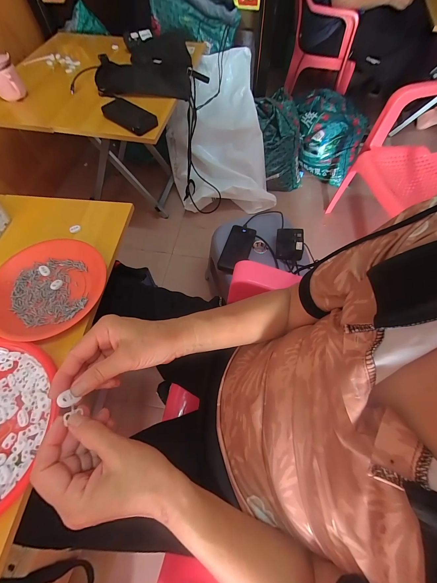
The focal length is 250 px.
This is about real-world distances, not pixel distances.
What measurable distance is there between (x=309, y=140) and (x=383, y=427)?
3.855 ft

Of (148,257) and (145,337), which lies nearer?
(145,337)

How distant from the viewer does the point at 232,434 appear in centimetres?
33.6

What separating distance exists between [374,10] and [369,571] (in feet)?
4.932

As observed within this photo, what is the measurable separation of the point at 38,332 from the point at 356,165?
1.029 m

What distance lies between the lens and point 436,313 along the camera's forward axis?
0.646 ft

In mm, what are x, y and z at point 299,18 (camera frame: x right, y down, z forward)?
(341, -1144, 1054)

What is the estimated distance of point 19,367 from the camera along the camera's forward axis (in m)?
0.382

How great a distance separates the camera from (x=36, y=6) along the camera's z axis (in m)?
0.909

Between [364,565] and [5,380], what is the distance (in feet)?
1.545

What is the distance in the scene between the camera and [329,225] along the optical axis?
1.180m

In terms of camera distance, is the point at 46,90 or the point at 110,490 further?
the point at 46,90

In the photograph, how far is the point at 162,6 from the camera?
0.825m

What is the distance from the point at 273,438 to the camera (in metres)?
0.288

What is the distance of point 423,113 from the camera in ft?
3.814

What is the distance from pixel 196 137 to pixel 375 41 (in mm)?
820

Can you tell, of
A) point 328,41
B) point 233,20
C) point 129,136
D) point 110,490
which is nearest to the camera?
point 110,490

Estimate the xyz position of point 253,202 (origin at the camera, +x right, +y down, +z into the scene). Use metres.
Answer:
(0.152, -0.386, 1.089)

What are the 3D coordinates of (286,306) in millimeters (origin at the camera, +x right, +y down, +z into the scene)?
(104, 23, 386)

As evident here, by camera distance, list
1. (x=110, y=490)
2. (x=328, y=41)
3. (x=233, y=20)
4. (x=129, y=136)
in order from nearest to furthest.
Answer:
(x=110, y=490)
(x=129, y=136)
(x=233, y=20)
(x=328, y=41)

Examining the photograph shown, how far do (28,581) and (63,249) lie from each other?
2.058 feet

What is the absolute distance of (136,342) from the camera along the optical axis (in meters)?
0.263
